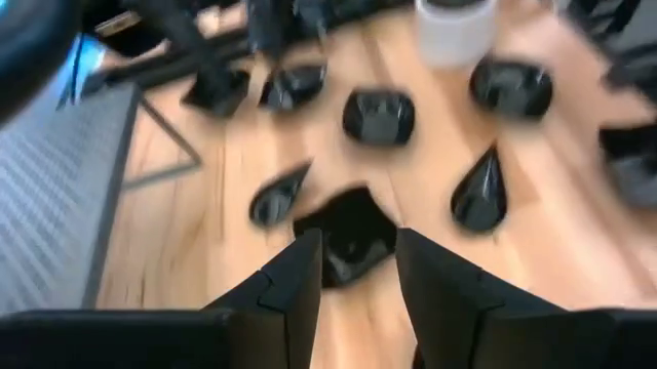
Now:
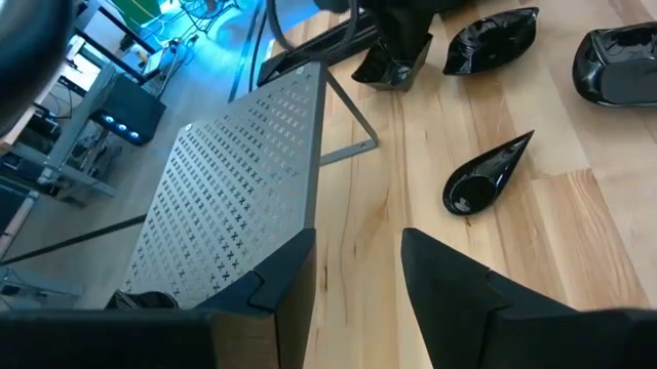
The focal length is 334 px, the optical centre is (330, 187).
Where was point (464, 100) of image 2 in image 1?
[275, 130]
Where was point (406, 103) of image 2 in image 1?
[228, 129]
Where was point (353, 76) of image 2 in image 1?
[182, 98]
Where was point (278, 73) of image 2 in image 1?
[107, 85]
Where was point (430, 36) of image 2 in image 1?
[246, 73]
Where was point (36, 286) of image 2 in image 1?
out of view
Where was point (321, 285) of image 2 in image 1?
[138, 298]
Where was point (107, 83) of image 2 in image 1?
out of view
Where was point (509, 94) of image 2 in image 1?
[306, 128]
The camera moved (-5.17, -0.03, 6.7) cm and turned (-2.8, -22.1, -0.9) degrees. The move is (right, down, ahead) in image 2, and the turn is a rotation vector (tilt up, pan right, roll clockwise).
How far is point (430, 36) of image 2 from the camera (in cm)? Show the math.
Match in image 1: (246, 73)
Lens distortion: small
Without the rotation = (246, 73) rotated by (2.8, 22.1, 0.9) degrees = (378, 57)
Shift in x = 378 − 430 = -52 px
Pixels from centre = 378 − 330 = 48 px
Depth = (focal length × move right − pixels from centre × move ahead) ÷ shift = (334 × (-5.17) − 48 × 6.7) ÷ (-52) = (-1726.78 − 321.6) ÷ (-52) = -2048.38 ÷ (-52) = 39.4 cm
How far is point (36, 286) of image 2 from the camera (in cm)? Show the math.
Match in image 1: out of view, so can't triangulate
Depth ≈ 243.3 cm
